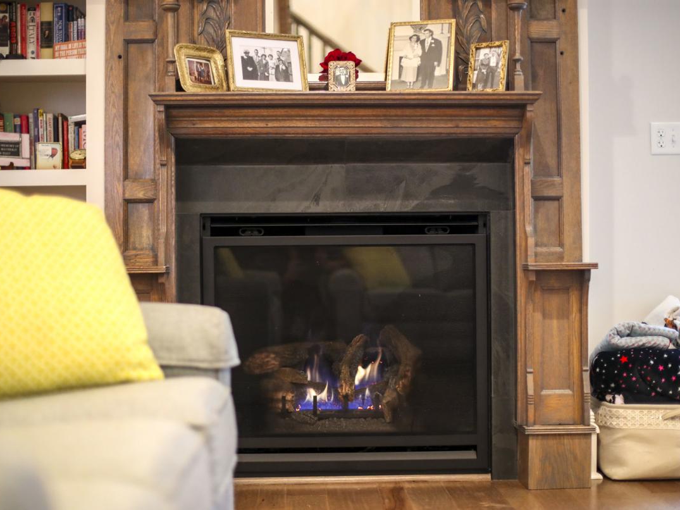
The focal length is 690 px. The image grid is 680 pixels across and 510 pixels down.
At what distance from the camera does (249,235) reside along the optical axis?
232 cm

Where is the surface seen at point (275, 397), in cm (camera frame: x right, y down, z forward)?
(-22, 48, 234)

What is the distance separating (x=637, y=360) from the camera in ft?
7.36

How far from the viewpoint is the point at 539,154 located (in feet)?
7.49

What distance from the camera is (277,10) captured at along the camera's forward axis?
2.32m

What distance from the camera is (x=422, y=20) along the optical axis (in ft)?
7.45

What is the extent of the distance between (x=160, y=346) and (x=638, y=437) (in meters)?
1.65

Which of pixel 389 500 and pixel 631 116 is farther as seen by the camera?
pixel 631 116

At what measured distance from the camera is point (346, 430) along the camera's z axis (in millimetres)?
2335

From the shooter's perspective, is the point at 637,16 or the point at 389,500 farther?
the point at 637,16

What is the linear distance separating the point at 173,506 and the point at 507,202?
175cm

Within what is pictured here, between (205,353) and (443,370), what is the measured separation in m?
1.28

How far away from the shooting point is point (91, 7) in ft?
7.51

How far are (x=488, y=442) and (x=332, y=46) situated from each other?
143 centimetres

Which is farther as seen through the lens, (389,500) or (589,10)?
(589,10)

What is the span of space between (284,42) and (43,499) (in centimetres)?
173

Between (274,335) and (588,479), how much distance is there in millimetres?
1109

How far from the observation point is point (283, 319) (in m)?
2.32

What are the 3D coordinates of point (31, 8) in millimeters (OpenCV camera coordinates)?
(-1067, -853, 2391)

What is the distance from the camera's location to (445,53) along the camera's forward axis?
7.26 ft

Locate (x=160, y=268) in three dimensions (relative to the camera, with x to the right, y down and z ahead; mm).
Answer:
(-557, 42, 2152)
